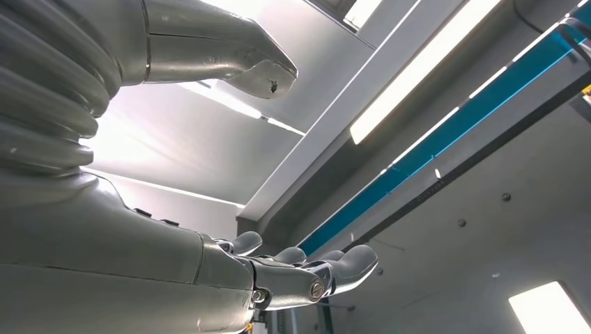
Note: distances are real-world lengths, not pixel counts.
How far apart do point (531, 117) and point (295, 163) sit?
4.590ft

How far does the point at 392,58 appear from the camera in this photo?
2.008 metres

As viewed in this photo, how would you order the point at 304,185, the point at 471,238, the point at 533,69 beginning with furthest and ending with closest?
the point at 304,185 → the point at 471,238 → the point at 533,69

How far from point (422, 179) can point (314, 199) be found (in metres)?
0.913

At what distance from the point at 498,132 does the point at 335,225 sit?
919 millimetres

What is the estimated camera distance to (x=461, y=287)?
62.48 inches

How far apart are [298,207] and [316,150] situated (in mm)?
475

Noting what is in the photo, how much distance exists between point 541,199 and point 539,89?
528 millimetres

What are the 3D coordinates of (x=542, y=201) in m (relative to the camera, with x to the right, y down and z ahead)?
(1.207, 0.149, 1.447)

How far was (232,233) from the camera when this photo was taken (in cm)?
225.1

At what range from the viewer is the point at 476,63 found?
5.996ft

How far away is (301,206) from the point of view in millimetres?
2348

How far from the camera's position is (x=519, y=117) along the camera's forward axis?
1.391 metres

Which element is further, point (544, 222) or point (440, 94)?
point (440, 94)

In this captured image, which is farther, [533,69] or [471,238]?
[471,238]

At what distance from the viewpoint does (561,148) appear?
1449mm

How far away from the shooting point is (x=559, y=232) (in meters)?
1.362

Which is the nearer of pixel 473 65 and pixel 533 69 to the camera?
pixel 533 69

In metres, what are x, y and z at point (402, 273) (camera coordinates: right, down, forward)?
(0.667, 0.639, 1.852)

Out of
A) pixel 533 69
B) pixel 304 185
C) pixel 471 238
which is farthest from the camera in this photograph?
pixel 304 185

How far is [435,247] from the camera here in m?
1.755

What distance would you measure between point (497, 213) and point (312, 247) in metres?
1.003

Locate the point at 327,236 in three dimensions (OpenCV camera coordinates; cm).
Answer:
(18.3, 36.3, 166.7)
